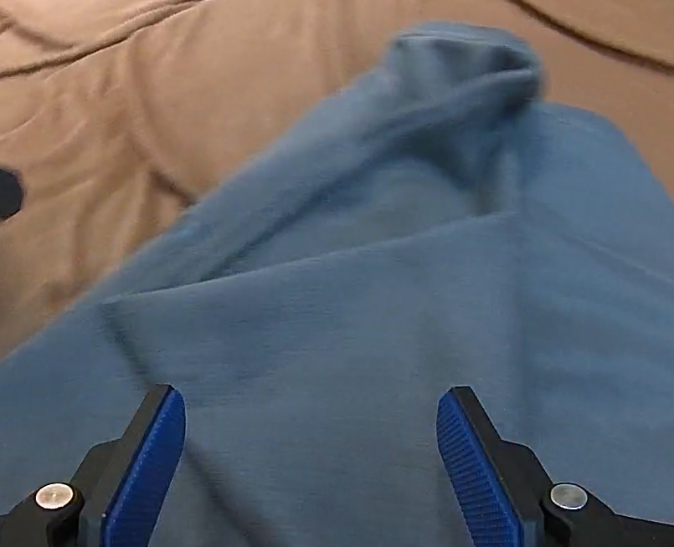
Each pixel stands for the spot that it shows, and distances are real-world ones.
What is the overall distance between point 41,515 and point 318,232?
15.3 centimetres

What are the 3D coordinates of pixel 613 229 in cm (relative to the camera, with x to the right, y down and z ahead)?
(12.7, -2.0, 22.6)

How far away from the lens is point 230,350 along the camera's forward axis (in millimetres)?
176

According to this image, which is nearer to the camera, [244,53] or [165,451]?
[165,451]

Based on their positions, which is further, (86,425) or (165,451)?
(86,425)

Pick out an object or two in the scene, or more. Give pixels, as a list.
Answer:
- rumpled grey garment (400,304)
- orange bed (116,18)

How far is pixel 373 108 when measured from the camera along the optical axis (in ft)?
0.76

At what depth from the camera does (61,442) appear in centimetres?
15.3

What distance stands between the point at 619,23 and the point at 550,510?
407 millimetres

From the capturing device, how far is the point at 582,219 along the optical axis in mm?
227

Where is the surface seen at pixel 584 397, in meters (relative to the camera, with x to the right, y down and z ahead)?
(0.093, 0.047, 0.186)

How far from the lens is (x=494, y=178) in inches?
9.00

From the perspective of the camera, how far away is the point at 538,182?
23.4cm

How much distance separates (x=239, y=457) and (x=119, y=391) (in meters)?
0.05

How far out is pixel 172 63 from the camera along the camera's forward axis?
28.6cm

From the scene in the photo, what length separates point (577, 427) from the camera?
0.18 m

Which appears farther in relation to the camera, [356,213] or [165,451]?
[356,213]

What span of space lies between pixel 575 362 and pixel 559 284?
33 mm
